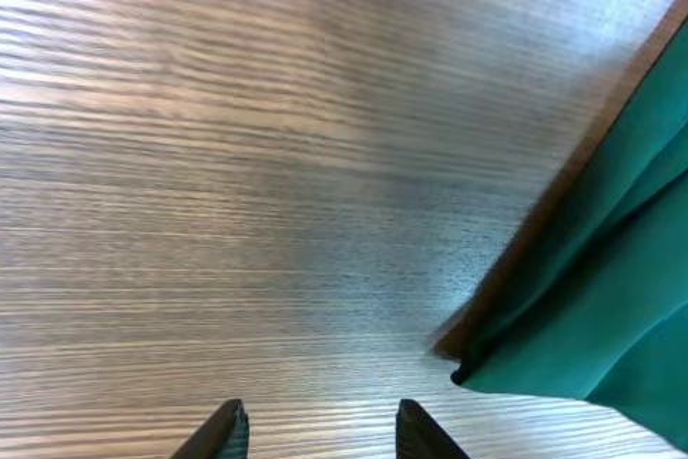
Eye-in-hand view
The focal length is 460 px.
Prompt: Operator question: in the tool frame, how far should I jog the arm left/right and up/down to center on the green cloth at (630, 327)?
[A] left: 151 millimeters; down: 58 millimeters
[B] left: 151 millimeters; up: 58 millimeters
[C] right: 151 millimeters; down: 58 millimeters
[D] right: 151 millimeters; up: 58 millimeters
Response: C

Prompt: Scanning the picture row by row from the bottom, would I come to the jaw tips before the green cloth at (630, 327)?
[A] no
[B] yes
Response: B

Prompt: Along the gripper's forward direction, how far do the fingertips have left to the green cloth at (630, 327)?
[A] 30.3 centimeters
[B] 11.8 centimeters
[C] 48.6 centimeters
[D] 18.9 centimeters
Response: B

